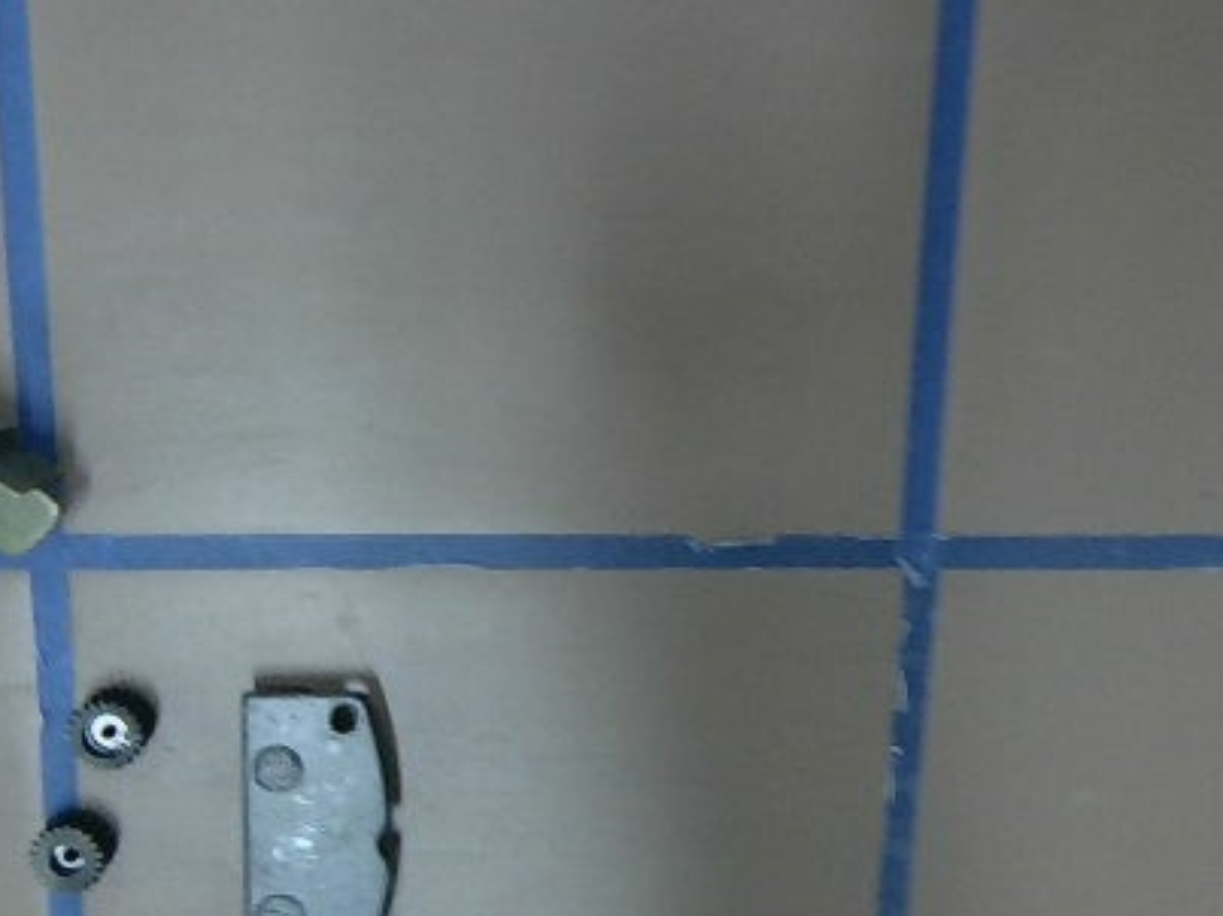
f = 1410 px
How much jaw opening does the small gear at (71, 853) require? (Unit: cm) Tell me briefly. The small gear at (71, 853) is roughly 2.2 cm across.
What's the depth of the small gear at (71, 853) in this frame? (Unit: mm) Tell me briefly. The distance from the camera to the small gear at (71, 853) is 410 mm.
